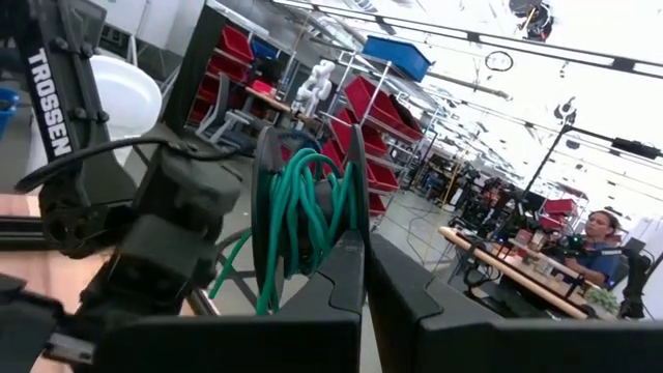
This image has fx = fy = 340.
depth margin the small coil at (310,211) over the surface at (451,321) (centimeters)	5.9
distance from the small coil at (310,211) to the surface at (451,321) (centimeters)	6.7
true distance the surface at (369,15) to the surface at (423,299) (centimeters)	509.6
